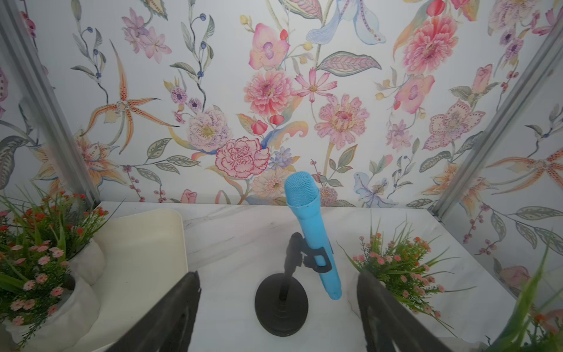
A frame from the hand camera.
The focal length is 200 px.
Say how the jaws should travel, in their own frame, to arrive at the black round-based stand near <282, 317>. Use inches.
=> 0.3 to the right, 12.6 down, 6.3 forward
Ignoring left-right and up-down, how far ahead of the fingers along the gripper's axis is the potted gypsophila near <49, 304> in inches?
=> 4.4
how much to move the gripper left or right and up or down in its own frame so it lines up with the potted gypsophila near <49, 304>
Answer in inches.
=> 13.1 to the left, 8.0 down
